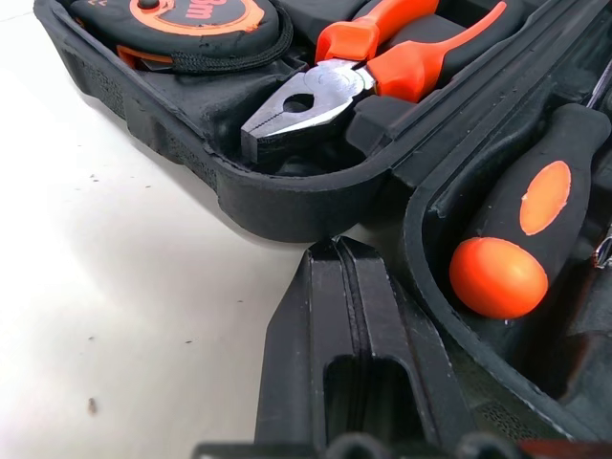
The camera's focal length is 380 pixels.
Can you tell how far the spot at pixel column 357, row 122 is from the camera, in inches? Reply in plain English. The spot at pixel column 357, row 122 has a depth from the camera of 4.1 in.
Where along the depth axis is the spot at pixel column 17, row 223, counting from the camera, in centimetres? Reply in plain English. In camera coordinates, the spot at pixel column 17, row 223 has a depth of 10.6 cm.
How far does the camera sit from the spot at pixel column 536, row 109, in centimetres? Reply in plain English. The camera sees the spot at pixel column 536, row 109 at a depth of 11.3 cm.
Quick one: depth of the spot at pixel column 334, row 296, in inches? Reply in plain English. The spot at pixel column 334, row 296 sits 2.6 in from the camera.
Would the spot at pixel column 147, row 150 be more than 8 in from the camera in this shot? no
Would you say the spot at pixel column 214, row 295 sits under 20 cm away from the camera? yes
